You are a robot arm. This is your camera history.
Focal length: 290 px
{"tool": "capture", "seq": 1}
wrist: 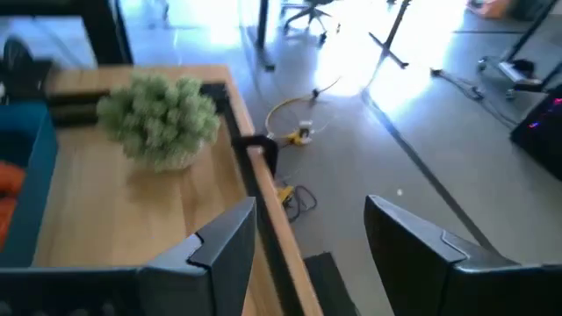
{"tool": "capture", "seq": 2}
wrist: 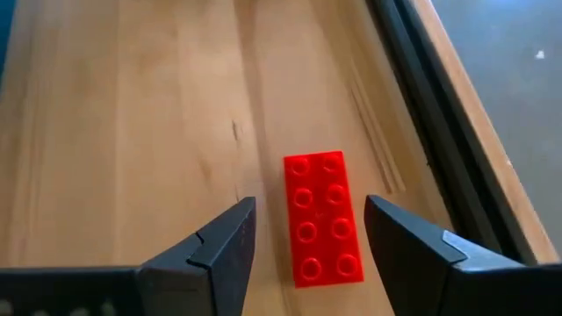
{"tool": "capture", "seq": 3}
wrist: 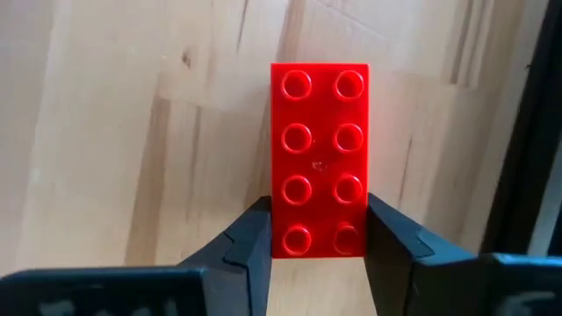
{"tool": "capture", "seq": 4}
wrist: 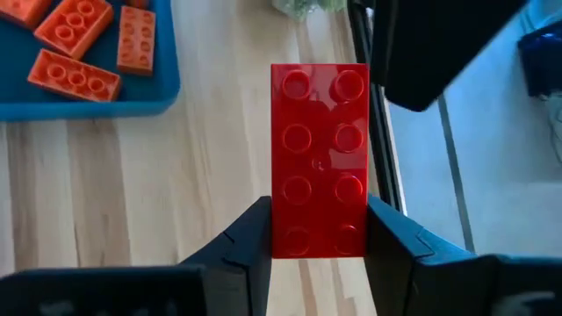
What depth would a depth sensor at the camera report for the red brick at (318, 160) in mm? about 92 millimetres
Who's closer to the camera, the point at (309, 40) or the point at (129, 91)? the point at (129, 91)
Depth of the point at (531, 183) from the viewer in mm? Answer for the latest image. about 2070 millimetres
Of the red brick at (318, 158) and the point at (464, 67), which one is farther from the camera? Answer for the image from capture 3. the point at (464, 67)
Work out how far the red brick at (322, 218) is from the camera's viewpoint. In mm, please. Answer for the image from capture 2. about 137 millimetres
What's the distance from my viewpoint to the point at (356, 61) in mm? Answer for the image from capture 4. about 432 millimetres
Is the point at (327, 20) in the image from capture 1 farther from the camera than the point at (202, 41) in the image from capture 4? yes
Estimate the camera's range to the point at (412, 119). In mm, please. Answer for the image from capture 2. about 182 millimetres
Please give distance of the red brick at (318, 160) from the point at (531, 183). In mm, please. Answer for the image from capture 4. about 2675 millimetres
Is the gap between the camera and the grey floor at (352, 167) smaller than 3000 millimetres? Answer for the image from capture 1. yes
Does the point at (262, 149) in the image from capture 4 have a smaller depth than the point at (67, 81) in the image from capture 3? no
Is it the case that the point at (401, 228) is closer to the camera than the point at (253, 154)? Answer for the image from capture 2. yes
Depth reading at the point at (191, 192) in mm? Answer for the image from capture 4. about 314 millimetres
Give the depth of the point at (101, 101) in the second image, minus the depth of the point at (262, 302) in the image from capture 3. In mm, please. 117 millimetres
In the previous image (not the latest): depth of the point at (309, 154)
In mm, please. about 89 millimetres
